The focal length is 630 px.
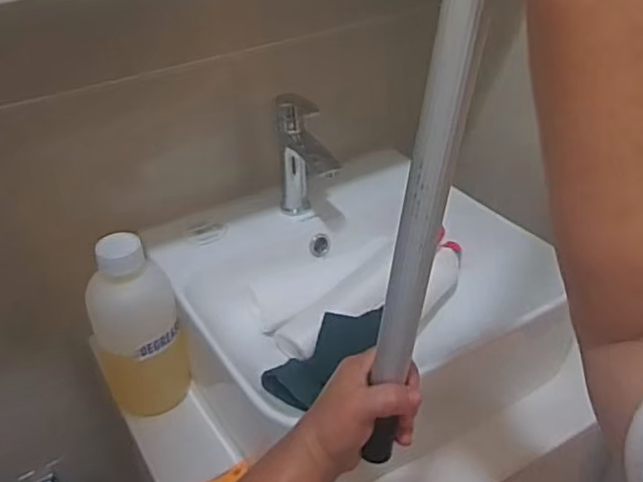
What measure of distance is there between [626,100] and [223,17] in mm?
693

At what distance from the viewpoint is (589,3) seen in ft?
0.88

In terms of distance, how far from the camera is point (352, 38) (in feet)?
2.99

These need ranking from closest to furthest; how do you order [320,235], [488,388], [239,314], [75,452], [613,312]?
[613,312]
[488,388]
[239,314]
[320,235]
[75,452]

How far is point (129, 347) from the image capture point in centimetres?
68.2

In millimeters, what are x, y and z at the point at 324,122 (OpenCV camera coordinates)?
(4, -181, 963)

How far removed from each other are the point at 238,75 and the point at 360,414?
0.62m

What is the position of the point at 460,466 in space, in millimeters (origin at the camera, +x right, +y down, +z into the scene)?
(147, 241, 685)

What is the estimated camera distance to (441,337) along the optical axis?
2.861 feet

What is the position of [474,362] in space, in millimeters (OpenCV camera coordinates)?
(165, 132, 698)

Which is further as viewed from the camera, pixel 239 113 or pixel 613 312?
pixel 239 113

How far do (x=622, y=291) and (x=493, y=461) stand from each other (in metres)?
0.44

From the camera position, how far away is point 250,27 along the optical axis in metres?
0.88

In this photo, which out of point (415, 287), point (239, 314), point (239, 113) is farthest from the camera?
point (239, 113)

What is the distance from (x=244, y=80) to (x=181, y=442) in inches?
20.08

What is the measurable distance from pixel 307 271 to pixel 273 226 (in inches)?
3.25

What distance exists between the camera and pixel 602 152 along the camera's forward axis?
11.24 inches

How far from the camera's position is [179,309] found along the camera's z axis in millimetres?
727

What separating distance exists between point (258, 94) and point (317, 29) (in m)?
0.13

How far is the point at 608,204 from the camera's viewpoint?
0.29 meters

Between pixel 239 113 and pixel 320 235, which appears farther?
pixel 239 113

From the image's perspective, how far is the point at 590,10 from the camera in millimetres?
267

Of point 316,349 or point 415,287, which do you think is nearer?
point 415,287
